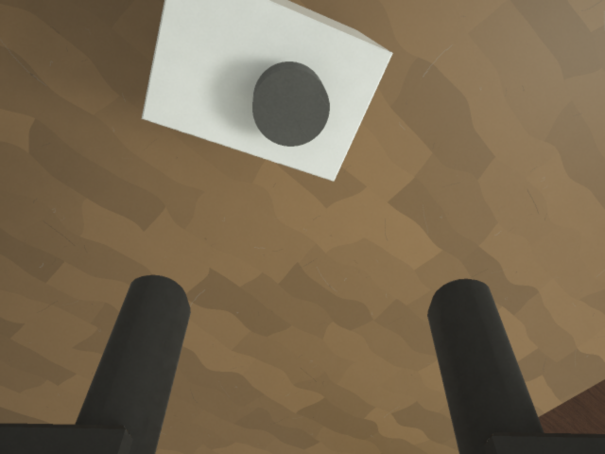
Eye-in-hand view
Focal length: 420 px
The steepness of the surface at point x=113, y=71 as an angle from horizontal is 0 deg.
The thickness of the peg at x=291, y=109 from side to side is 0.023 m.
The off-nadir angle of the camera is 32 deg.
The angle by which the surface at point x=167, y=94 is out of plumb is 90 deg.
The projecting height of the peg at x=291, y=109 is 0.011 m.
